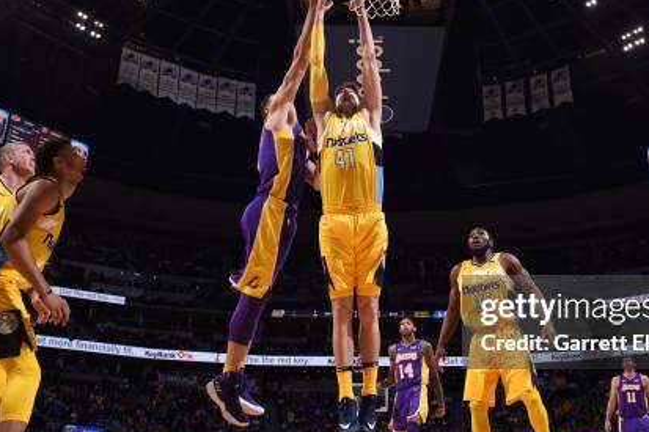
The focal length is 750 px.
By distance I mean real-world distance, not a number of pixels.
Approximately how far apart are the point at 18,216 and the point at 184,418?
26288mm

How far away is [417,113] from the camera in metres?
18.6

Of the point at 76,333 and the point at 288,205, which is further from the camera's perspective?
the point at 76,333

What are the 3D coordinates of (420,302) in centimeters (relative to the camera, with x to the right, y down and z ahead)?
(398, 358, 3093)

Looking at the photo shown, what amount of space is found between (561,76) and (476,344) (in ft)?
65.2

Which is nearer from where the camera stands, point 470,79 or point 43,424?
point 470,79

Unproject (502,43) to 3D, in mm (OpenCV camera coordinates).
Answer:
(5826, -5673, 24325)

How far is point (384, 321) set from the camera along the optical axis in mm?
31329

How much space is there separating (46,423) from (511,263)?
2246 centimetres

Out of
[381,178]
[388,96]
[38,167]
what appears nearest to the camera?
[38,167]

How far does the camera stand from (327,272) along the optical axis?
17.0 feet

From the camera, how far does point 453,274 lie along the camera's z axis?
721cm

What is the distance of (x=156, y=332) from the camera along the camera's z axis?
3061cm

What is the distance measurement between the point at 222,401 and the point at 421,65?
12.9 meters

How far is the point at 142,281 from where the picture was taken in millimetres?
31205

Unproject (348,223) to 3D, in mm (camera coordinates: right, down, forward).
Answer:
(164, 54, 5161)

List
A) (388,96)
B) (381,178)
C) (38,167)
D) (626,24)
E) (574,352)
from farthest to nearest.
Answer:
(574,352) > (626,24) > (388,96) > (381,178) > (38,167)

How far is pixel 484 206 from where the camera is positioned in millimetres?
30357

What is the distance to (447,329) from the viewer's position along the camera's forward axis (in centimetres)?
698

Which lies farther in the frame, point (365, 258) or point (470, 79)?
point (470, 79)

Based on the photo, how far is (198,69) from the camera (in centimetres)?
2561

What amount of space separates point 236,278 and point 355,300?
83 centimetres

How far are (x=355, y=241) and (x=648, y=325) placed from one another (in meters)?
27.5
